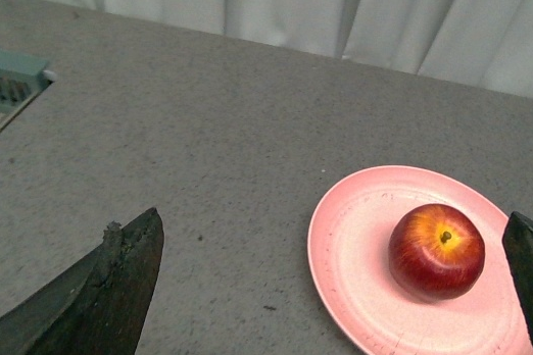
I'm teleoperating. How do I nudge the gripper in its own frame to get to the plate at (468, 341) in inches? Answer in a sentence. To bring the fingertips to the plate at (468, 341), the gripper must move 5.6 inches to the right, 9.8 inches down and 5.5 inches forward.
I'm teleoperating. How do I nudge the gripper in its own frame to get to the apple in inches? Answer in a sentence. To bring the fingertips to the apple, the gripper must move 4.2 inches to the right, 6.6 inches down and 6.5 inches forward.
